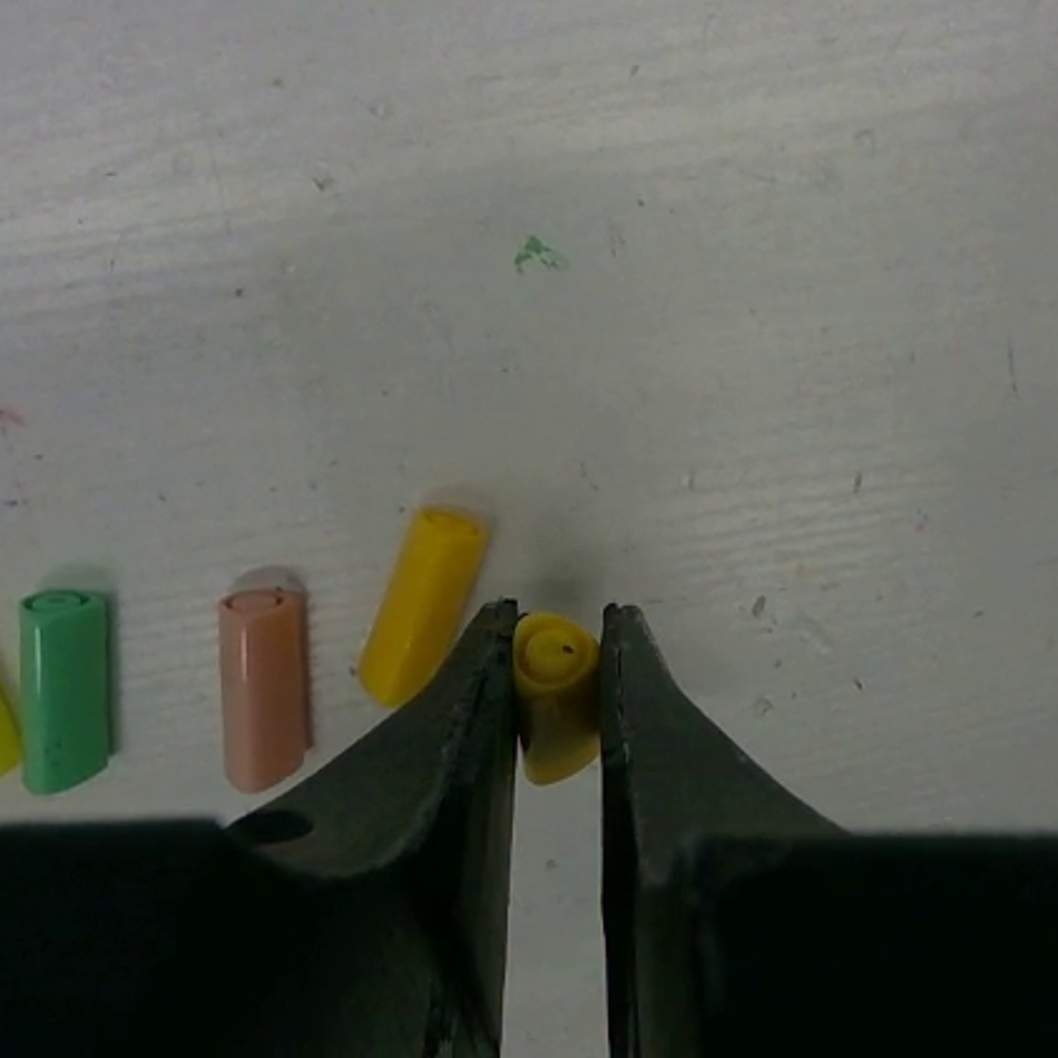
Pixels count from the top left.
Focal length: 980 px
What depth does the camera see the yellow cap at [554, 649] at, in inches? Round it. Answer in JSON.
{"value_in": 5}

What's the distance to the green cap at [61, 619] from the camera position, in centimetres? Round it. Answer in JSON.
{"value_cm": 15}

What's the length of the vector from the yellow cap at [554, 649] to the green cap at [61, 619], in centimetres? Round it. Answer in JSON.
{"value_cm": 8}

